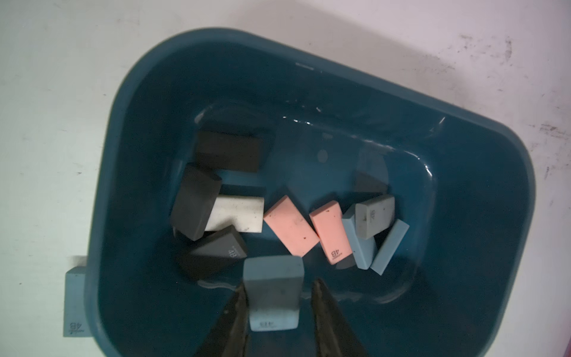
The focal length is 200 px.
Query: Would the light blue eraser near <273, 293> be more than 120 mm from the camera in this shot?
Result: Nope.
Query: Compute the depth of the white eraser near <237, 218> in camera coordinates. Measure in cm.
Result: 15 cm.
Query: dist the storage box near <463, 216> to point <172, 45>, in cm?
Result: 22 cm.
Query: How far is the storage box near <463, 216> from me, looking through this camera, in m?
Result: 0.16 m.
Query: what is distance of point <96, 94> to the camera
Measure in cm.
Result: 14 cm.
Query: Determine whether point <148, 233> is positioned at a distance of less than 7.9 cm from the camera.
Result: Nope.
